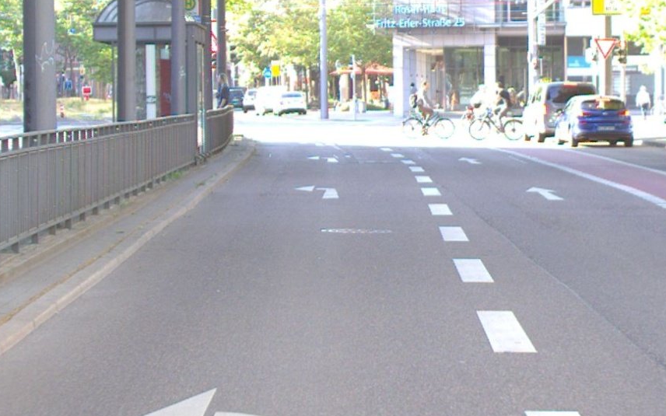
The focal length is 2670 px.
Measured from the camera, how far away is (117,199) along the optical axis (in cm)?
2803

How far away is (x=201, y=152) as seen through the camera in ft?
142

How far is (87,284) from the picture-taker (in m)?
20.5

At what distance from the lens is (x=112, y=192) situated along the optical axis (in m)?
27.8

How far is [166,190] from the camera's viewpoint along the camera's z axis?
117ft
